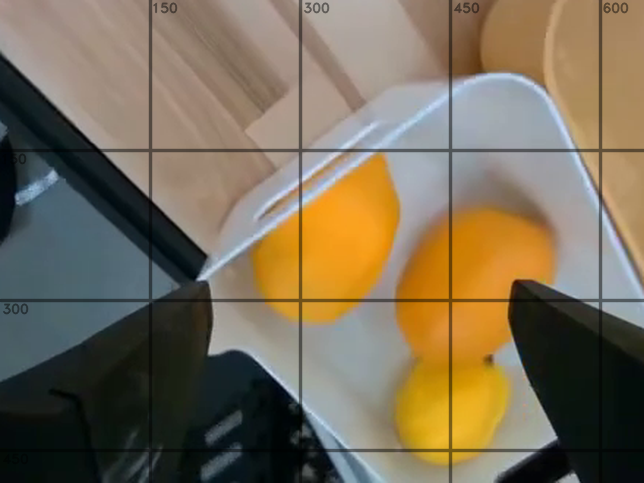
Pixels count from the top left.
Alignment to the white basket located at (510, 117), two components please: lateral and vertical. 6.0 cm to the right; 3.0 cm up
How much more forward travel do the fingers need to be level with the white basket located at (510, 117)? approx. 8.1 cm
